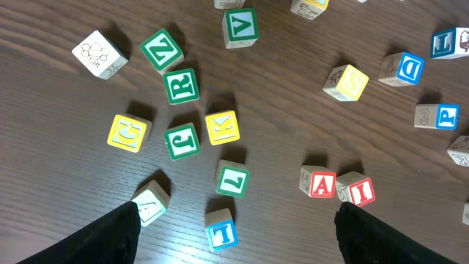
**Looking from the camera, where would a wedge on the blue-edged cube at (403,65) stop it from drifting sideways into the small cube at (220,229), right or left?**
left

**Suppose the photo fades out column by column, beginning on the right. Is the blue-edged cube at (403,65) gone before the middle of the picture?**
yes

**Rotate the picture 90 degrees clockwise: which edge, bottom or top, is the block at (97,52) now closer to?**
top

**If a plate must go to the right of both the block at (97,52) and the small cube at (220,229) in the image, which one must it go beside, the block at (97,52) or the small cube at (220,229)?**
the small cube

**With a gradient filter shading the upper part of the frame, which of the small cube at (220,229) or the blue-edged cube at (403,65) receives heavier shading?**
the blue-edged cube

